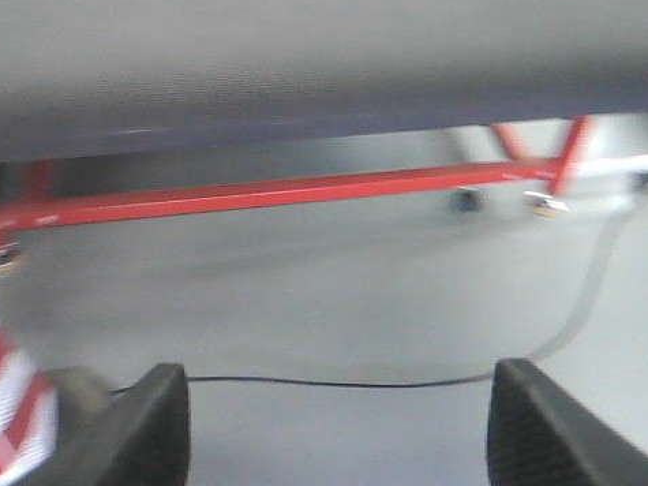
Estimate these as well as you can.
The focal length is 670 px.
**Question:** how far between the point at column 253, row 243 and the point at column 15, row 129
(Unit: m) Format: JSON
**Answer:** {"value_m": 0.999}

**Question:** Determine whether the point at column 636, row 33 or the point at column 253, row 243 is closer to the camera. Format: JSON
**Answer:** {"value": "point at column 636, row 33"}

**Question:** If you measured from the camera, how much farther would the point at column 71, row 243 be than the point at column 457, row 85? (Unit: m) Format: JSON
**Answer:** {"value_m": 0.943}

**Question:** How much extra distance from the camera does the point at column 508, row 198 have compared with the point at column 389, row 123? (Unit: m) Format: JSON
**Answer:** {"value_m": 1.079}

**Question:** At what distance from the camera does the point at column 15, row 129 appear? (Unit: m) Format: JSON
**Answer:** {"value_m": 0.610}

**Question:** how far is it the point at column 636, row 33 to the point at column 508, row 198
(Unit: m) Format: JSON
**Answer:** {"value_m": 1.040}

